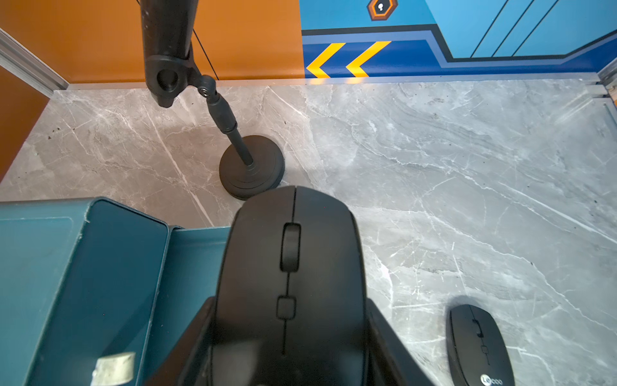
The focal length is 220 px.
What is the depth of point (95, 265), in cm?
12.9
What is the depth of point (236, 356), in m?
0.068
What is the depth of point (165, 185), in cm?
39.0
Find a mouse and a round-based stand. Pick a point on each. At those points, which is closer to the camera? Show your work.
Mouse: pixel (478, 358), depth ≈ 24.2 cm
Round-based stand: pixel (247, 181), depth ≈ 35.9 cm
Compare the depths: 24.2 < 35.9
Closer to the camera: mouse
